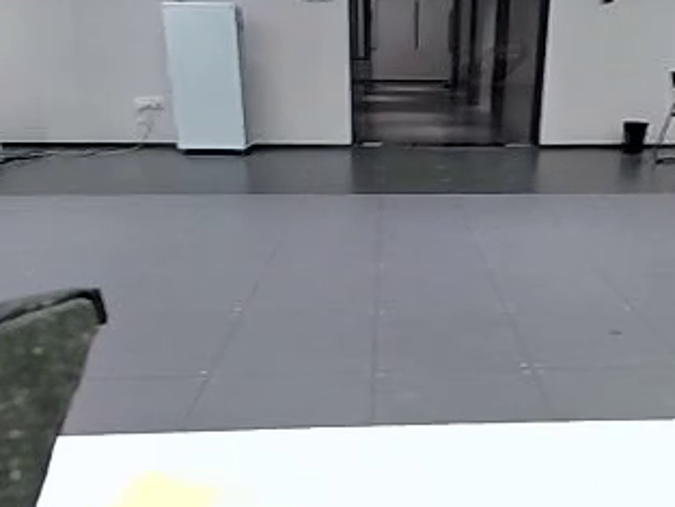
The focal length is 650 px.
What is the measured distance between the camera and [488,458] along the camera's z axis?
1.261ft

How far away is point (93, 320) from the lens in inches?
4.09

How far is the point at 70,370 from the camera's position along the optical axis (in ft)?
0.32

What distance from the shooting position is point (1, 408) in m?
0.08

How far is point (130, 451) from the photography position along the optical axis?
0.43 meters

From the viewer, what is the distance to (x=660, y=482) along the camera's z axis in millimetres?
350

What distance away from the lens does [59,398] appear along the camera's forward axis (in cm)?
9.5

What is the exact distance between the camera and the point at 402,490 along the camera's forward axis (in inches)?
14.35
